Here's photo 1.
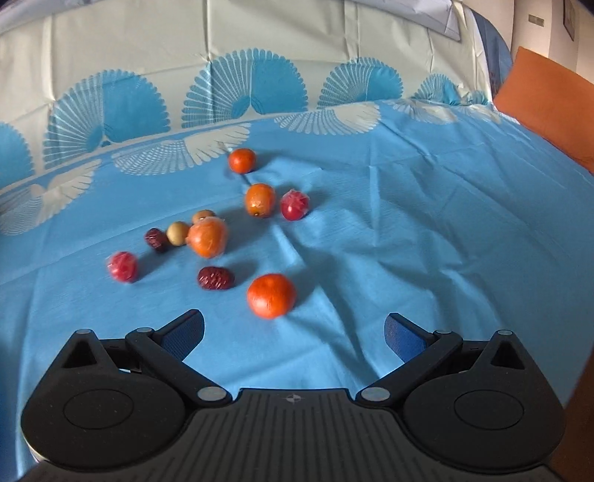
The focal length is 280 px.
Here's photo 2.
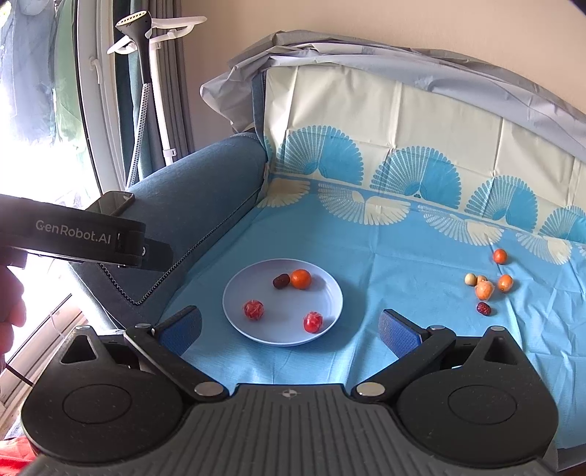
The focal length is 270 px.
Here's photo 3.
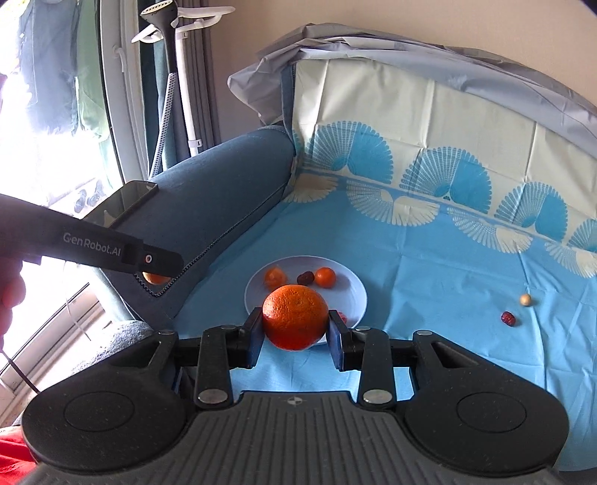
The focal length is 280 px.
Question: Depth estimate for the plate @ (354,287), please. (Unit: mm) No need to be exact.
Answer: 463 millimeters

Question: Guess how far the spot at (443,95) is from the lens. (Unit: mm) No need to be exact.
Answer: 574 millimeters

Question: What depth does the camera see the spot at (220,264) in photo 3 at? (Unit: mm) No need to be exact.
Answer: 517 millimeters

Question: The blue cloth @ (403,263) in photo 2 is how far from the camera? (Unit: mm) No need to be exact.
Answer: 536 millimeters

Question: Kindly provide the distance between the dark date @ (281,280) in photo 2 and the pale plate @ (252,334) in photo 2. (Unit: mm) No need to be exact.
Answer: 120 millimeters

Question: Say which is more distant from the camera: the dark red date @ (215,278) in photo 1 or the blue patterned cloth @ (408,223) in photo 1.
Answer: the blue patterned cloth

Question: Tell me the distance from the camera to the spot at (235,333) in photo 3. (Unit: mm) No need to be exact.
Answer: 99 millimeters

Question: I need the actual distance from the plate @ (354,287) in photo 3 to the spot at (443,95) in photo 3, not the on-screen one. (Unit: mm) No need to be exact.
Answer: 556 millimeters

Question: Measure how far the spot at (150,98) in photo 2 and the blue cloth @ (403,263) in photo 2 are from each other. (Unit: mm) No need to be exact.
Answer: 905 millimeters

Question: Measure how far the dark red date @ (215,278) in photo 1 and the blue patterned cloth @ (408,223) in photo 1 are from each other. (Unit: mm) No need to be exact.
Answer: 211 millimeters

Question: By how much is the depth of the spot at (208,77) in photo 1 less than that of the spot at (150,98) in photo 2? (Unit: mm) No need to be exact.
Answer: 303 millimeters

